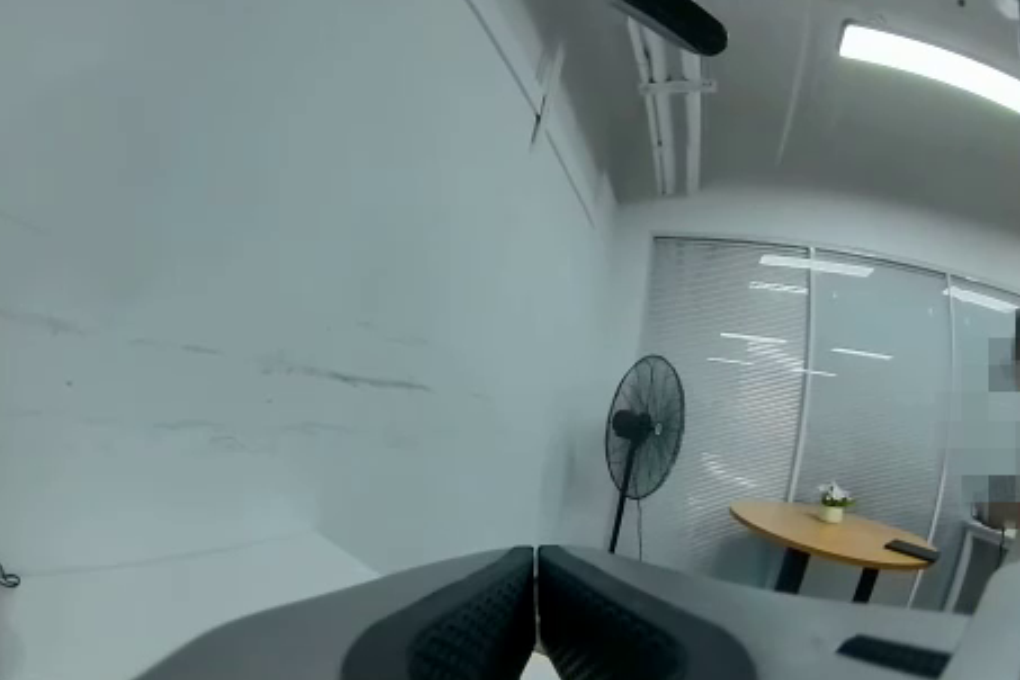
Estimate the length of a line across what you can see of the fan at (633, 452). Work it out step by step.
True span ≈ 40.0 cm
Opposite edges: (607, 448), (673, 460)
Apparent span = √((673 − 607)² + (460 − 448)²) = 67 px
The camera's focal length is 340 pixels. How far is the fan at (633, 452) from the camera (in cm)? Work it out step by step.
Distance from the camera = focal length × true span ÷ apparent span = 340 × 40.0 ÷ 67 = 203.0 cm
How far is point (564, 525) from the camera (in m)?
2.258
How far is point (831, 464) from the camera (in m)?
1.765
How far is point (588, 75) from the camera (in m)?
1.661
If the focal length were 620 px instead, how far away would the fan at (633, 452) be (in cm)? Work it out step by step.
Distance from the camera = focal length × true span ÷ apparent span = 620 × 40.0 ÷ 67 = 370.1 cm
